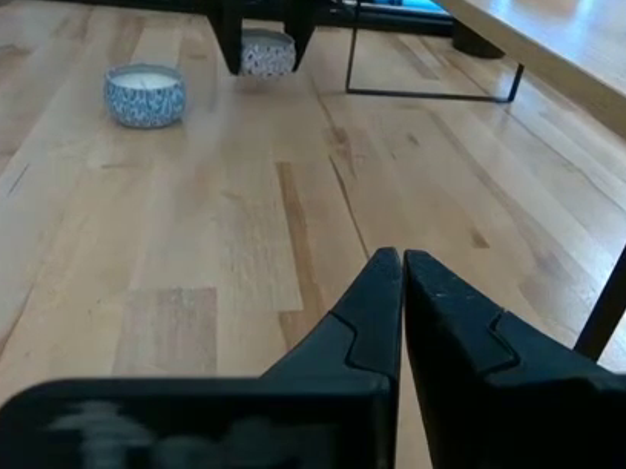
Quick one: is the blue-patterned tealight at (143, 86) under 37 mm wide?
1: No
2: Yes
1
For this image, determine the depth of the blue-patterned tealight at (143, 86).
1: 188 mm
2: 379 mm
2
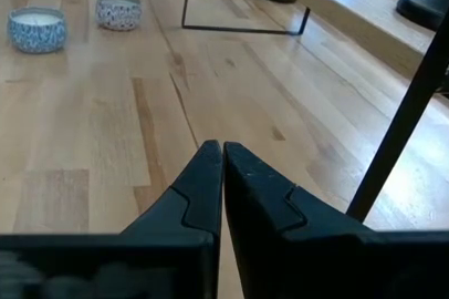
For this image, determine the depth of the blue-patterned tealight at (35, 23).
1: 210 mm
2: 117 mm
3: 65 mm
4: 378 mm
4
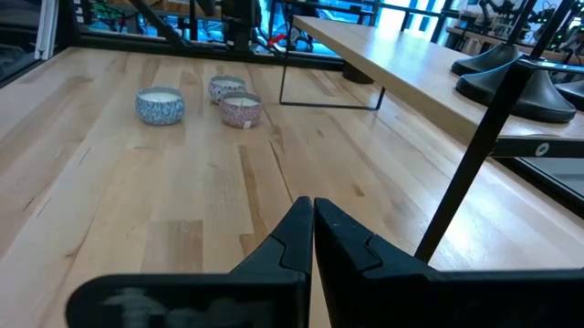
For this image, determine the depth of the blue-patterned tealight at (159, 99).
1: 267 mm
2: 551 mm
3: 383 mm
3
